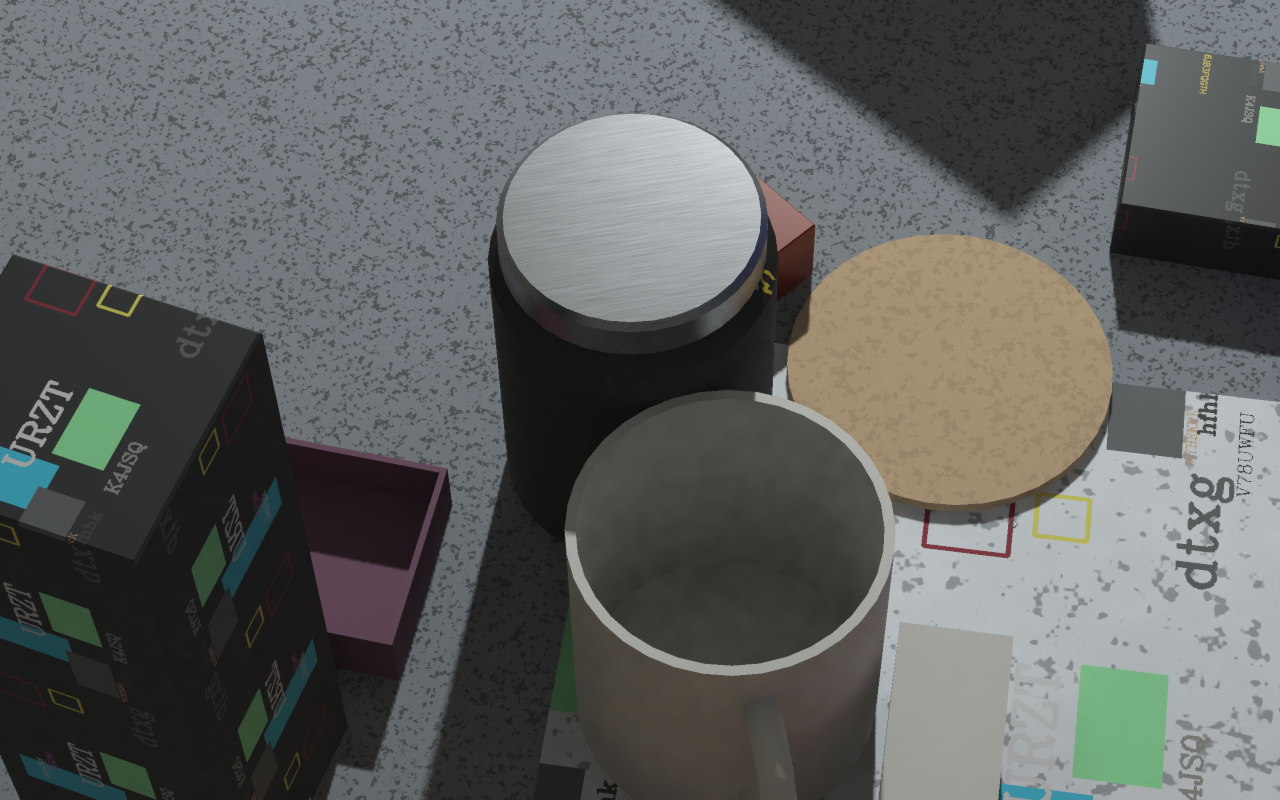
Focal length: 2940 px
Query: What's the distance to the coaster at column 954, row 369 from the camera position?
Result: 0.946 m
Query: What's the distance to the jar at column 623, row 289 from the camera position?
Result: 0.811 m
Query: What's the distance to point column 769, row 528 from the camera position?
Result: 0.887 m
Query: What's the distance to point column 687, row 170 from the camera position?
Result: 0.833 m
